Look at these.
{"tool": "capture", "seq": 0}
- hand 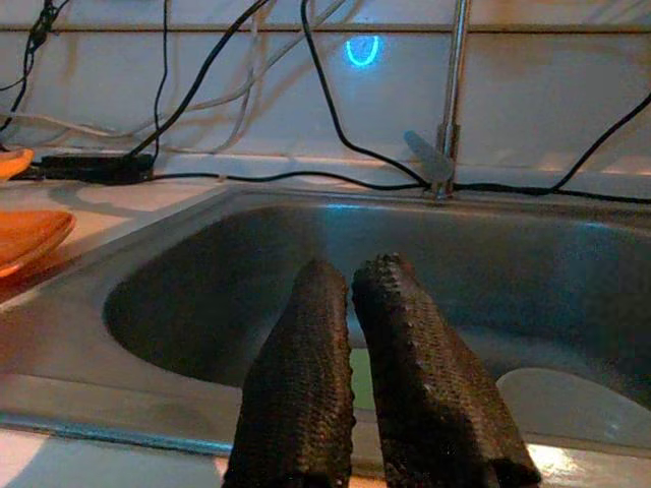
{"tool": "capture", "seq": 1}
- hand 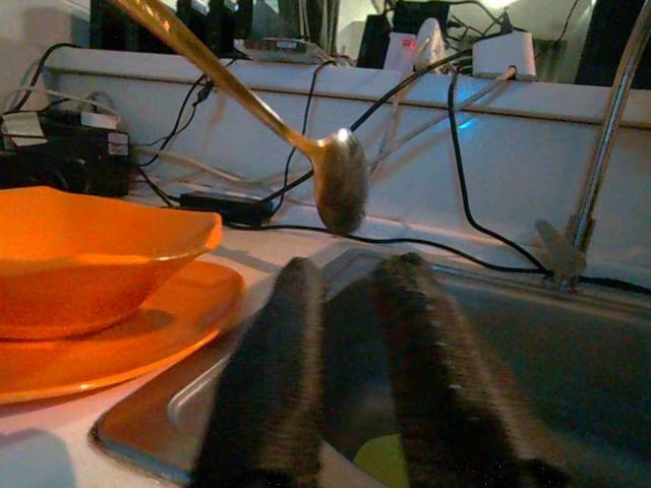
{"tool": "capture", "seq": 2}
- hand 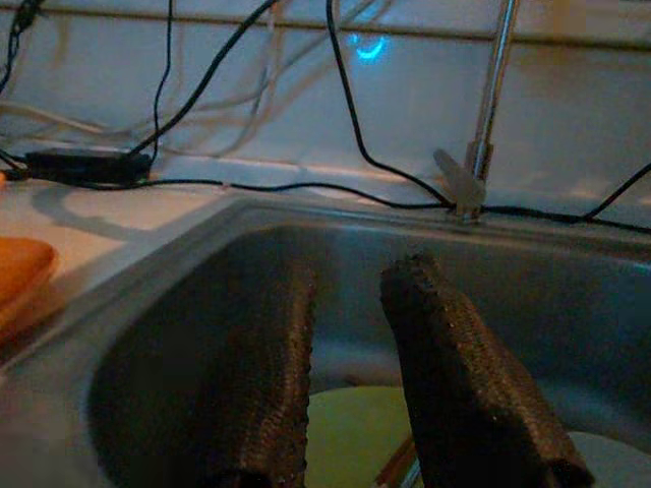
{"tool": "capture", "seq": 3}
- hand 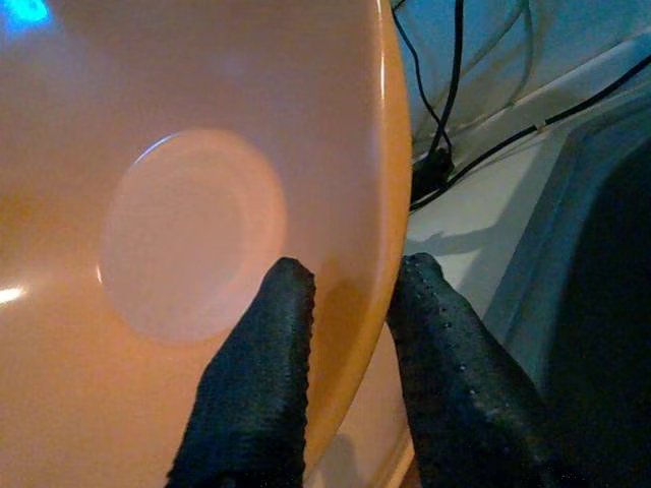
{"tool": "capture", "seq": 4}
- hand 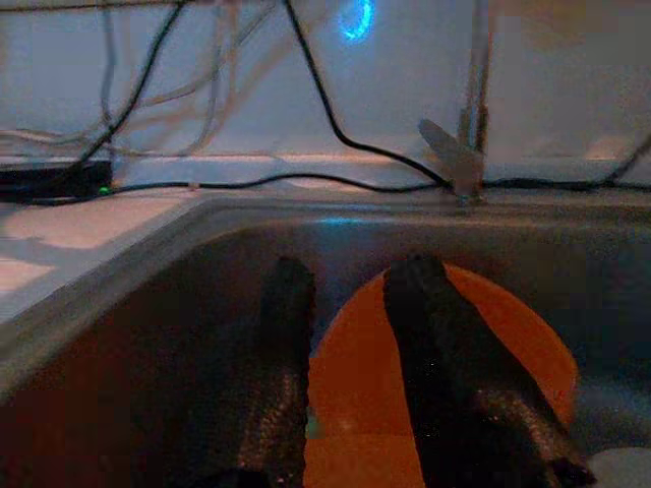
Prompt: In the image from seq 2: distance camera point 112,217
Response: Its depth is about 39.2 cm.

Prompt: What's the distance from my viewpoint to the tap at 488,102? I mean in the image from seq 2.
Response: Close to 42.0 cm.

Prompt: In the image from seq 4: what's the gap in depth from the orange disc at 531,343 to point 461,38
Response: Close to 9.6 cm.

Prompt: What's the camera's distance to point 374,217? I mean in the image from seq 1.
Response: 60.1 cm, roughly.

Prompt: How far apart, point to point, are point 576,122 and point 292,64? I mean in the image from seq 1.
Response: Just about 38.0 cm.

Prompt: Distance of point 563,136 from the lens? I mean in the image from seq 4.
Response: Roughly 42.3 cm from the viewpoint.

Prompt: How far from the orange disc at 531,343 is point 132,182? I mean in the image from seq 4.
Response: 45.1 cm or so.

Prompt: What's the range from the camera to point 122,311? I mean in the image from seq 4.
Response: Approximately 24.0 cm.

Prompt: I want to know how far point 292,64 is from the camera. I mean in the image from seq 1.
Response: Maybe 57.8 cm.

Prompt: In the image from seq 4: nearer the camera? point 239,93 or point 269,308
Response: Point 269,308 is nearer the lens.

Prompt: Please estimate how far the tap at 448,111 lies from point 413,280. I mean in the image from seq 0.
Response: Roughly 44.7 cm.

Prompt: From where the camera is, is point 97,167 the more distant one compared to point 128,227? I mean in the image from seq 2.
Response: Yes

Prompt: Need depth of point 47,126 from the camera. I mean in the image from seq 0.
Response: 61.7 cm, roughly.

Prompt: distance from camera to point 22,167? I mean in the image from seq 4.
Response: I'd estimate 46.7 cm.

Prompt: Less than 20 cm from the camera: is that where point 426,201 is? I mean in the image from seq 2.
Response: No

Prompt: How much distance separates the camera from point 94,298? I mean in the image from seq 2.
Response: About 23.5 cm.

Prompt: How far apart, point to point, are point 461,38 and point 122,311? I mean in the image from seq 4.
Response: Straight line: 38.6 cm.

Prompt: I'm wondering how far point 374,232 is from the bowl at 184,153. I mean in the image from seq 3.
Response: I'd say 12.0 cm.

